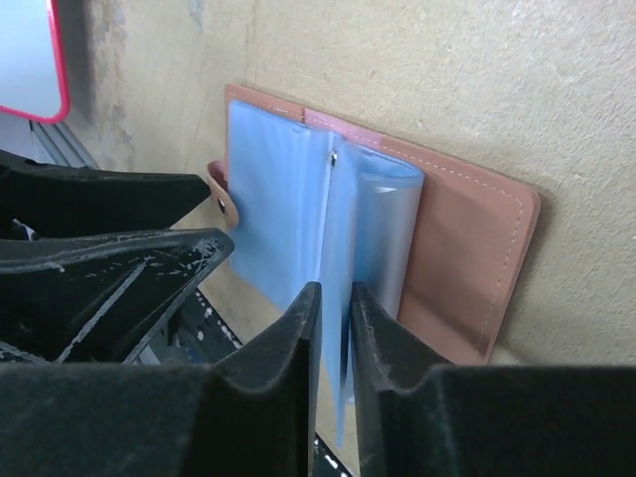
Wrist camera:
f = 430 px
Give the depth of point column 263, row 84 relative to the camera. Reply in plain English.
About 0.197 m from the camera.
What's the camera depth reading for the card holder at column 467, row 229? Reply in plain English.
Roughly 0.136 m.
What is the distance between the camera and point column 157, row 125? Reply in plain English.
I'd estimate 0.295 m.
